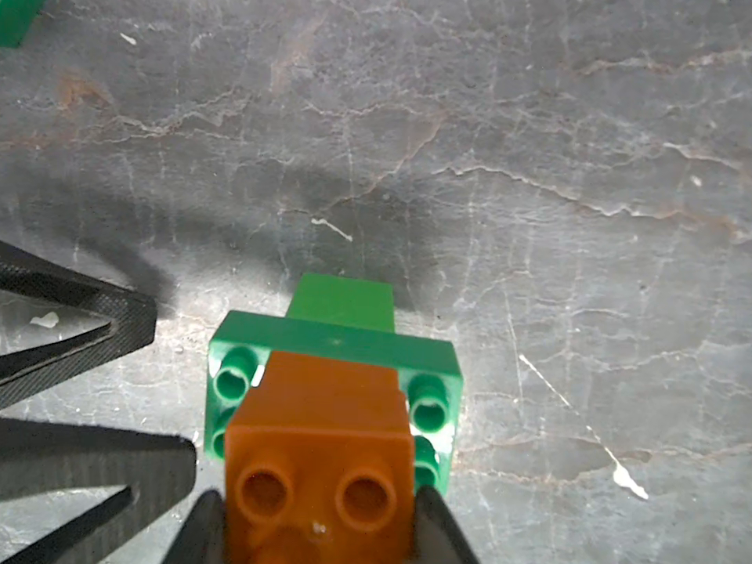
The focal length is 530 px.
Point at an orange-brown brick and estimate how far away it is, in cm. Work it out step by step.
Location: (319, 447)
Edge pixels: (226, 489), (412, 496)
Size in the image = √((412 − 226)² + (496 − 489)²) = 186 px
True size ≈ 3.0 cm
Depth = focal length × true size ÷ size in the image = 530 × 3.0 ÷ 186 = 8.5 cm
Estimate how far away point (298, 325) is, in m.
0.144
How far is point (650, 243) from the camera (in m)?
0.171
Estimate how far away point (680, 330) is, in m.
0.175
